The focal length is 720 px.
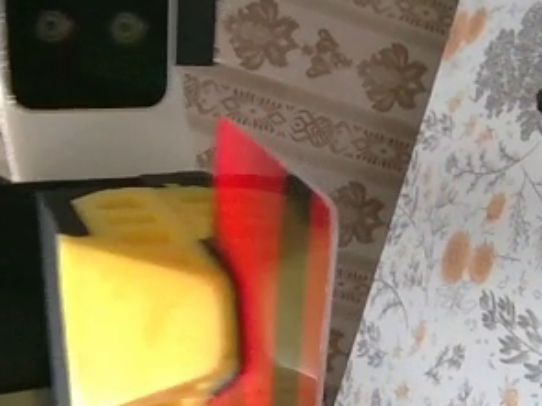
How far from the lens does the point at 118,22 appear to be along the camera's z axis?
18.5 centimetres

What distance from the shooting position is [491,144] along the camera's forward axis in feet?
1.681

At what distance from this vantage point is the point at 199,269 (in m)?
0.120

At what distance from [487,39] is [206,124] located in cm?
26.8

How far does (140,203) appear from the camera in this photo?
156mm

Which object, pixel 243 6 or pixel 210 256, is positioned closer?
pixel 210 256

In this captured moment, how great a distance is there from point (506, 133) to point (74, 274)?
0.423 metres

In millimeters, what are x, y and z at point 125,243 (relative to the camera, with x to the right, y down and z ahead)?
(-26, 7, 129)

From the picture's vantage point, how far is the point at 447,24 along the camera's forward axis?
715mm

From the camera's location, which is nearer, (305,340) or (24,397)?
(305,340)

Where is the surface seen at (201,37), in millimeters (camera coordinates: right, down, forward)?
(-19, -44, 196)

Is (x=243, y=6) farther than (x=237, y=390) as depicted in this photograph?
Yes

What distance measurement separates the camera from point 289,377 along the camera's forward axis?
97mm

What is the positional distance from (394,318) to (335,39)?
27.8 cm

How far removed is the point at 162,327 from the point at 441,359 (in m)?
0.410

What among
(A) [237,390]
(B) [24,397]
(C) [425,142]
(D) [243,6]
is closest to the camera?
(A) [237,390]

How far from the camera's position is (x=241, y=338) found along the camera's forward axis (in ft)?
0.378

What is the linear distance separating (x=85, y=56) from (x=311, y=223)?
0.377ft

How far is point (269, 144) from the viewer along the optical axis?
70.0 centimetres

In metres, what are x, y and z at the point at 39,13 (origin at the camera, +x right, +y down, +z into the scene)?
(-0.056, -0.046, 0.178)

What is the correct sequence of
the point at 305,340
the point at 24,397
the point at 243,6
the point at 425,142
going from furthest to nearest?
the point at 243,6
the point at 425,142
the point at 24,397
the point at 305,340

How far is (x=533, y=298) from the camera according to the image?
41.0cm
